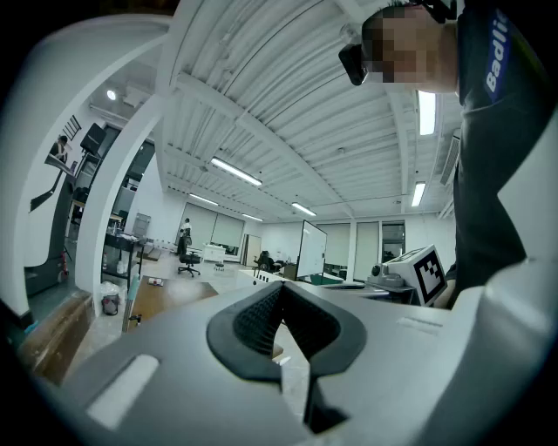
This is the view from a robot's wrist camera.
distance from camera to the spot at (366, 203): 3.51 metres
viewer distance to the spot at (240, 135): 1.99 metres
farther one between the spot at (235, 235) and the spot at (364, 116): The spot at (235, 235)
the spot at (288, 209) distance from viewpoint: 4.84 metres
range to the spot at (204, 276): 3.37 metres
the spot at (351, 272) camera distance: 4.08 metres
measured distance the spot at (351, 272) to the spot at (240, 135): 5.05 metres
